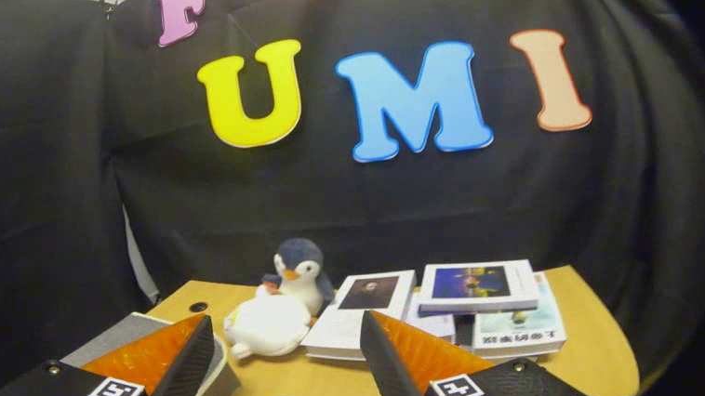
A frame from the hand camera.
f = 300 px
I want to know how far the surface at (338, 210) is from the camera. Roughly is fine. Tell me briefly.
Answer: The surface at (338, 210) is at a depth of 82cm.
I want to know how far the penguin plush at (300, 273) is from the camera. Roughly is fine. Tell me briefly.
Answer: The penguin plush at (300, 273) is at a depth of 60cm.
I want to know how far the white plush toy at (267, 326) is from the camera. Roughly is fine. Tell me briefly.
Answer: The white plush toy at (267, 326) is at a depth of 51cm.
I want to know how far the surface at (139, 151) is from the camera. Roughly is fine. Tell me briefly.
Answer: The surface at (139, 151) is at a depth of 92cm.
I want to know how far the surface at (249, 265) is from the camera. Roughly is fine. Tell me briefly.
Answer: The surface at (249, 265) is at a depth of 92cm.
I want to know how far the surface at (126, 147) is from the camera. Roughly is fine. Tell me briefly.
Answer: The surface at (126, 147) is at a depth of 94cm.
